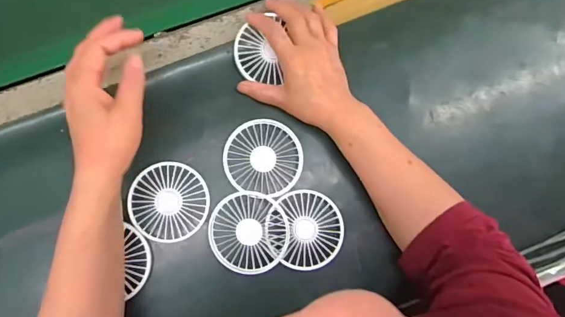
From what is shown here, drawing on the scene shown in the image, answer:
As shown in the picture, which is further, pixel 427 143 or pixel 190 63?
pixel 427 143

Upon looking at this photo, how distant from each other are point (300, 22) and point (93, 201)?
0.955 feet

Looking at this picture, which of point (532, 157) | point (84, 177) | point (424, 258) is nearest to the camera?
point (84, 177)

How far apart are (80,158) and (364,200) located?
1.019 feet

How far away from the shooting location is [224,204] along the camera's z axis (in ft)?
1.536

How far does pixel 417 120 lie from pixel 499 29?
15.3cm

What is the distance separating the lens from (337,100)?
0.455 meters

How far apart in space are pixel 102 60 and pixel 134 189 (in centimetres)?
15.6

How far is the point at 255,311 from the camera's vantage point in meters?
0.472

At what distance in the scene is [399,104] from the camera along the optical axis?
0.540 metres

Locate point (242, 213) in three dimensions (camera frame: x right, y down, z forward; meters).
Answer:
(-0.044, 0.061, 0.466)

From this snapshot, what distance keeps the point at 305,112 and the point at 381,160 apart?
0.314 feet

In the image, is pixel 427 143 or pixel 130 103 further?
pixel 427 143

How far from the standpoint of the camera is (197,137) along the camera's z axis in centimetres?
47.7

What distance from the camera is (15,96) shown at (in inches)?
18.08

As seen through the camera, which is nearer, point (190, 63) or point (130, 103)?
point (130, 103)

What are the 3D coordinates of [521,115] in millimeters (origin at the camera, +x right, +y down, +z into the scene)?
(297, -54, 538)

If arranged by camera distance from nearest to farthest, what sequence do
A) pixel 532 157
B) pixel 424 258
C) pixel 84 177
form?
1. pixel 84 177
2. pixel 424 258
3. pixel 532 157

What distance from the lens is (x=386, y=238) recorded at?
49.4cm

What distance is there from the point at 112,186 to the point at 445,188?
0.334 meters

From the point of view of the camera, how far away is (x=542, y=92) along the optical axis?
537mm

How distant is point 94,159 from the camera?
343 millimetres

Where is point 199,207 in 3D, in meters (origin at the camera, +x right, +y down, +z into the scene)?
(-0.093, 0.055, 0.467)
